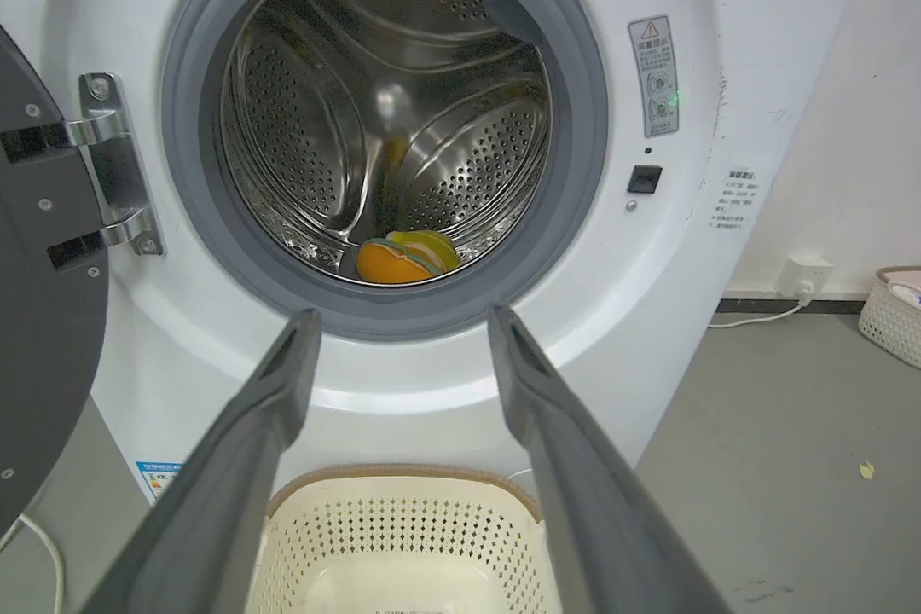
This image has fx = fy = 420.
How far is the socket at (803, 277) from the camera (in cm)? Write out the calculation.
Physical size ≈ 10.9 cm
Edge pixels: (793, 297), (814, 256)
Size in the image = √((814 − 793)² + (297 − 256)²) = 46 px
Depth = focal length × physical size / size in the image = 420 × 10.9 / 46 = 99.5 cm
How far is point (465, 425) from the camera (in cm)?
45.5
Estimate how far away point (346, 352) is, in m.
0.427
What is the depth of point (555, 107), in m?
0.323
